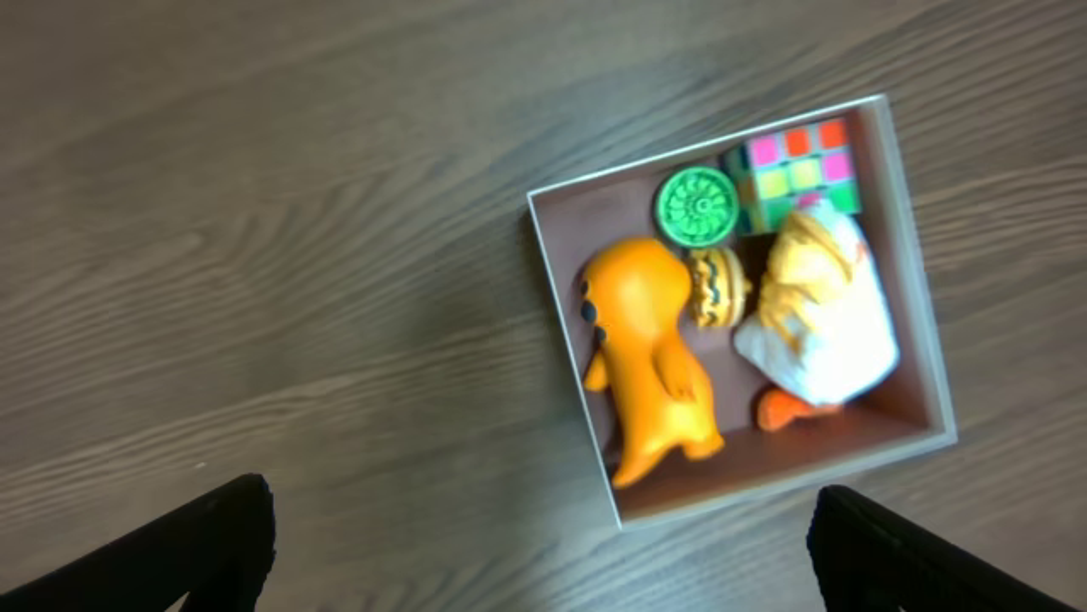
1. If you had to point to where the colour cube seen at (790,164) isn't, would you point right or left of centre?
left
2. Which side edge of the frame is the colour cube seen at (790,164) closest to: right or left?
right
